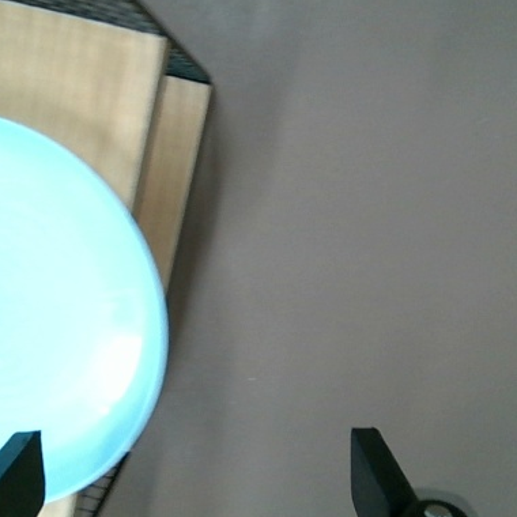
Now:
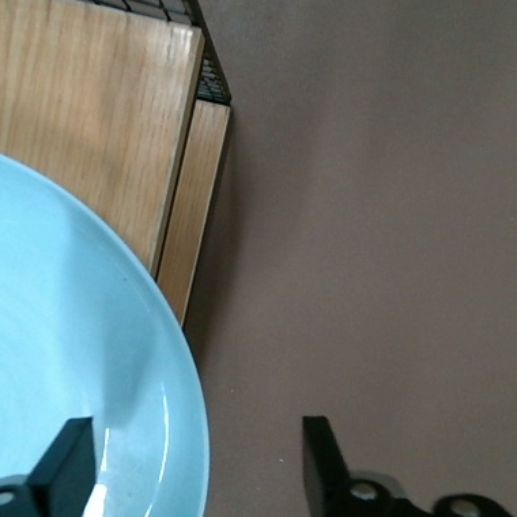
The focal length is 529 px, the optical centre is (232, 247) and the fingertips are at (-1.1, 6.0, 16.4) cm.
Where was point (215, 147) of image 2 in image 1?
[197, 119]
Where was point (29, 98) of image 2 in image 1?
[43, 86]
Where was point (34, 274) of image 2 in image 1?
[48, 211]
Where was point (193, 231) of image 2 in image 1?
[180, 188]
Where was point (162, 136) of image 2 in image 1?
[137, 114]
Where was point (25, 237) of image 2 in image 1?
[41, 184]
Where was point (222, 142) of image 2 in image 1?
[204, 114]
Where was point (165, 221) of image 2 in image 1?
[140, 175]
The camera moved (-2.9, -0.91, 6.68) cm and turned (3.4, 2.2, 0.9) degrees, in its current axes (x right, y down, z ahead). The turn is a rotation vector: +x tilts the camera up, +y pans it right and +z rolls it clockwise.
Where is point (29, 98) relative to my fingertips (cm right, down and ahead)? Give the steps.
Same point in image 1: (43, 86)
Lens distortion: small
With the camera's turn undone = (43, 86) rotated by (-3.4, -2.2, -0.9) degrees = (21, 121)
Disparity in y = 121 - 98 = 23 px
Pixels from centre = 121 - 247 = -126 px
Depth = (focal length * move down - pixels from centre * move ahead) / disparity = (529 * (-0.91) - (-126) * 6.68) / 23 = (-481.39 - (-841.68)) / 23 = 360.29 / 23 = 15.7 cm
Right of the camera = (x - centre x) * depth / focal length = (29 - 232) * 15.7 / 529 = -6.0 cm
Down from the camera = (y - centre y) * depth / focal length = (98 - 247) * 15.7 / 529 = -4.4 cm
From the fingertips = (right, down, depth) - fingertips = (-6.0, -4.4, 15.7) - (-1.1, 6.0, 16.4) = (-4.9, -10.4, -0.7) cm
Between the fingers? no
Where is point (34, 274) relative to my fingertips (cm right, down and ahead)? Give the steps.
Same point in image 1: (48, 211)
Lens distortion: small
With the camera's turn undone = (48, 211) rotated by (-3.4, -2.2, -0.9) degrees = (25, 245)
Disparity in y = 245 - 274 = -29 px
Pixels from centre = 245 - 247 = -2 px
Depth = (focal length * move down - pixels from centre * move ahead) / disparity = (529 * (-0.91) - (-2) * 6.68) / (-29) = (-481.39 - (-13.36)) / (-29) = -468.03 / (-29) = 16.1 cm
Right of the camera = (x - centre x) * depth / focal length = (34 - 232) * 16.1 / 529 = -6.0 cm
Down from the camera = (y - centre y) * depth / focal length = (274 - 247) * 16.1 / 529 = 0.8 cm
From the fingertips = (right, down, depth) - fingertips = (-6.0, 0.8, 16.1) - (-1.1, 6.0, 16.4) = (-4.9, -5.2, -0.3) cm
Between the fingers? no
